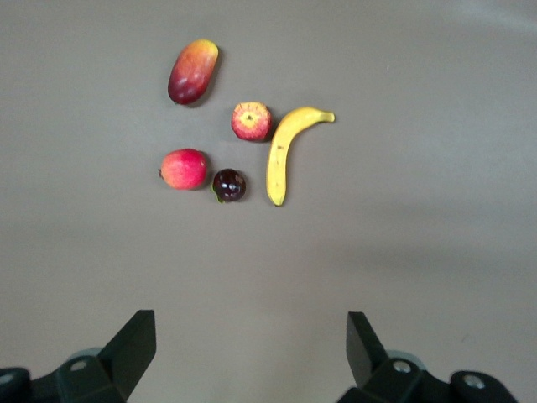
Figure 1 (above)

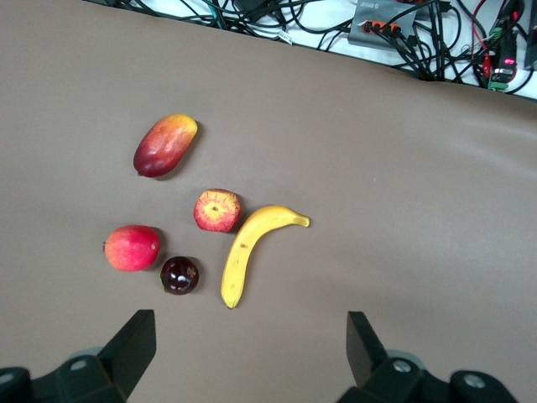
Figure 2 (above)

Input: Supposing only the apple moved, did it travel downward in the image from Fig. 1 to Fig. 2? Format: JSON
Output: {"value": "yes"}
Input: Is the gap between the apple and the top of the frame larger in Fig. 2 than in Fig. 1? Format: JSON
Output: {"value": "yes"}
